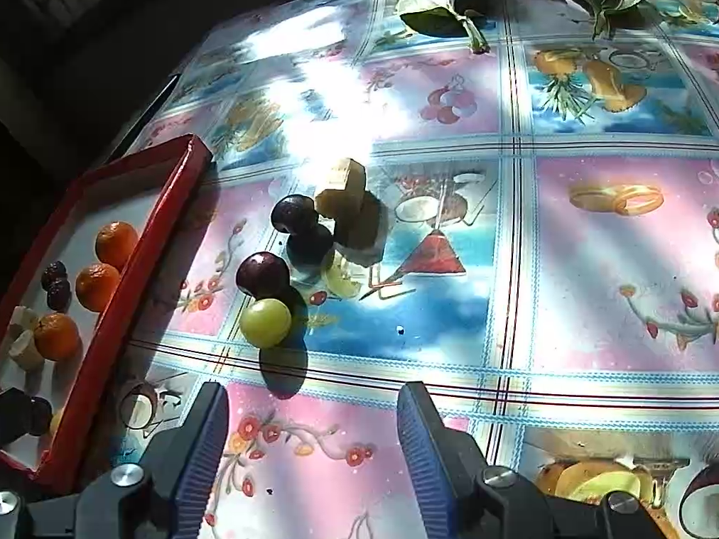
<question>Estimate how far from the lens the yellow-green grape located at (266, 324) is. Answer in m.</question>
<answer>Somewhere near 0.211 meters.</answer>
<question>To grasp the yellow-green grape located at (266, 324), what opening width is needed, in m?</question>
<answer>roughly 0.026 meters</answer>
